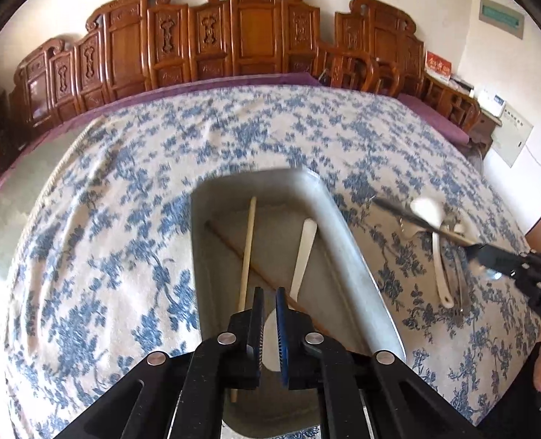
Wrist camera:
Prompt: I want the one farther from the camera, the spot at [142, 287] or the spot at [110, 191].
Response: I'd go with the spot at [110, 191].

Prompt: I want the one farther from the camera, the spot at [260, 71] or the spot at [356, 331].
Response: I'd go with the spot at [260, 71].

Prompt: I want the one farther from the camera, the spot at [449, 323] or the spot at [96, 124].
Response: I'd go with the spot at [96, 124].

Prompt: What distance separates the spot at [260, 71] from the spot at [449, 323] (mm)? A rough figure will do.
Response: The distance is about 1284 millimetres.

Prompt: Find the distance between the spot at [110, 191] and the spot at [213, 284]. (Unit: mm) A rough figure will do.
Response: 226 millimetres

